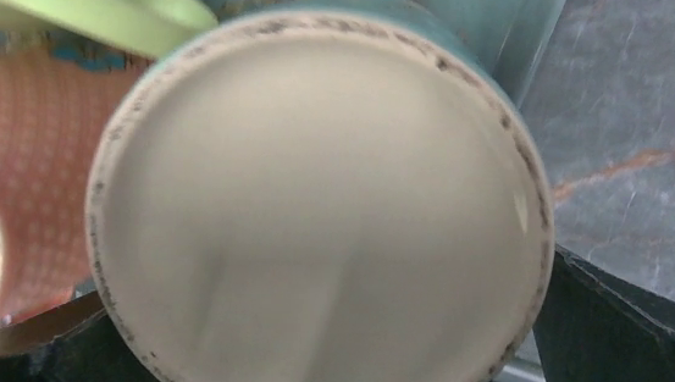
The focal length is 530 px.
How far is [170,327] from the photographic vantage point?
9.0 cm

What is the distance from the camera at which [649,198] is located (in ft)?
0.715

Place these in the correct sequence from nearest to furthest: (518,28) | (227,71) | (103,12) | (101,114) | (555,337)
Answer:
(227,71) → (555,337) → (103,12) → (101,114) → (518,28)

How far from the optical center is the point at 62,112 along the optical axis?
0.154 m

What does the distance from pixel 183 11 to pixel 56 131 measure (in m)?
0.053

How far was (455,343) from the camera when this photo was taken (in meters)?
0.087

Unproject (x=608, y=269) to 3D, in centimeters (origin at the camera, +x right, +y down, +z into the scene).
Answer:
(12.3, 3.5, 23.0)

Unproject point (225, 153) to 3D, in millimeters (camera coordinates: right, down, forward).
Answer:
(-17, -6, 81)

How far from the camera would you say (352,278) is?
0.283 feet

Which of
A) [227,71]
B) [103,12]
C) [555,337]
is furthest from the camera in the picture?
[103,12]

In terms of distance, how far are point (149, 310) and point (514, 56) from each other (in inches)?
6.42

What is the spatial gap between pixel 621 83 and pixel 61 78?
0.663ft

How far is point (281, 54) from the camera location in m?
0.076

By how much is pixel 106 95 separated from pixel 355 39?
12.5cm

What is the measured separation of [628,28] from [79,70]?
0.198 m

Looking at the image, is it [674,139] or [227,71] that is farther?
[674,139]

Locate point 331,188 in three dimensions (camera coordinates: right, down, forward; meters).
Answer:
(-0.001, 0.000, 0.082)

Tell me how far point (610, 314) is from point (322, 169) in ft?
0.191

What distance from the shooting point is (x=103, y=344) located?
0.293ft

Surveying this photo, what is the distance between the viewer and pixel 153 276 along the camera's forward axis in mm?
88

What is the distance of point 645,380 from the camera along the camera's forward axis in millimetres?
79

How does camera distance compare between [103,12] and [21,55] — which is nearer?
[103,12]

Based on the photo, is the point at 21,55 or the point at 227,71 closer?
the point at 227,71
